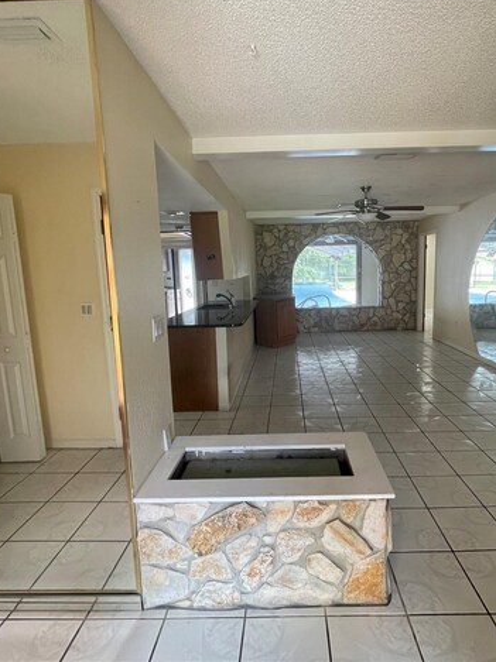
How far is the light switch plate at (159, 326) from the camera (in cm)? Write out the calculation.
Edges: (156, 315), (156, 341)
Actual span: about 12.7 cm
Apparent span = 341 - 315 = 26 px
Focal length: about 360 px
Distance = focal length * actual span / apparent span = 360 * 12.7 / 26 = 175.8 cm
